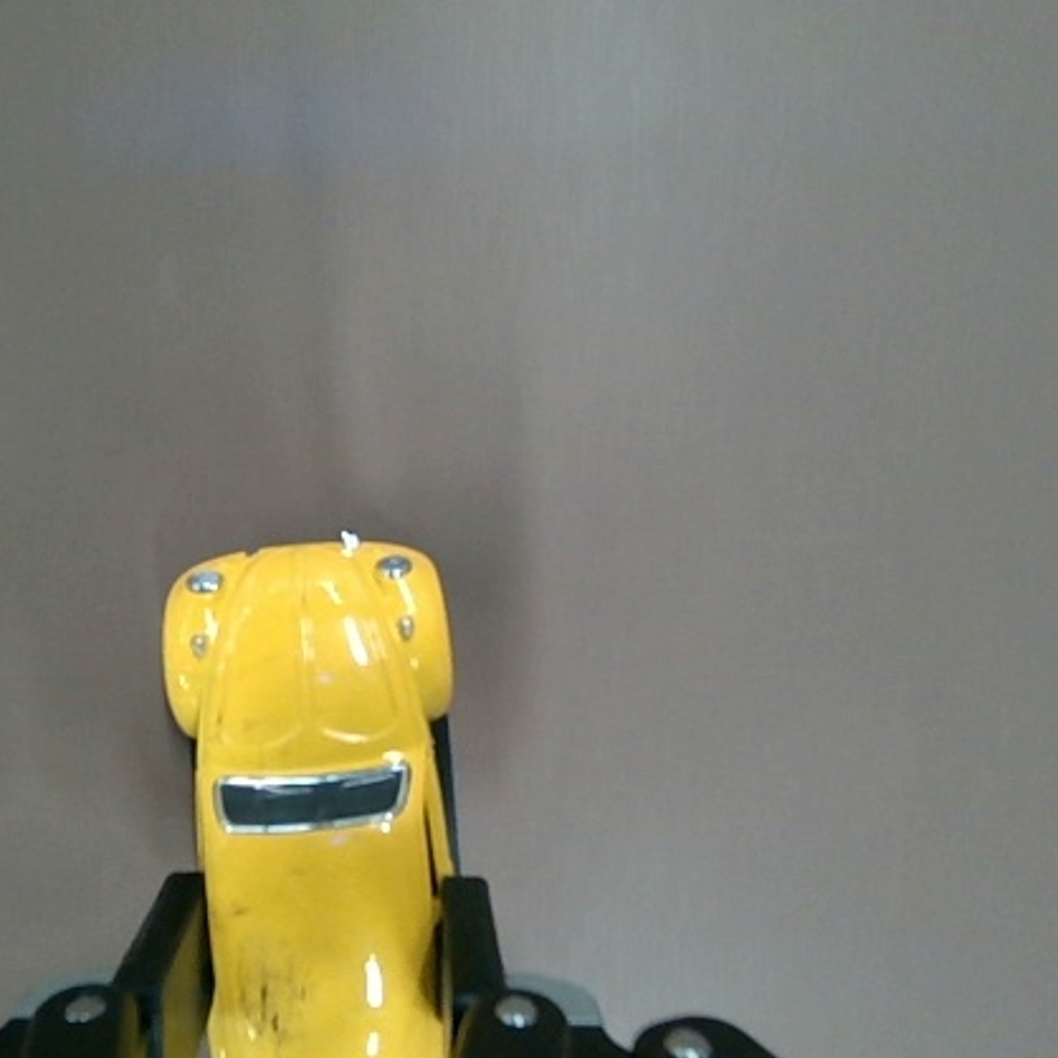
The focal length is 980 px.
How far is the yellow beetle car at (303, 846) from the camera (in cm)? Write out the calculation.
Physical span ≈ 3.8 cm
Edges: (202, 859), (448, 829)
Apparent span = √((448 - 202)² + (859 - 829)²) = 248 px
Distance = focal length × physical span / apparent span = 980 × 3.8 / 248 = 15.0 cm
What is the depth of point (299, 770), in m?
0.145
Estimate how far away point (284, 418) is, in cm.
17.3
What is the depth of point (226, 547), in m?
0.175
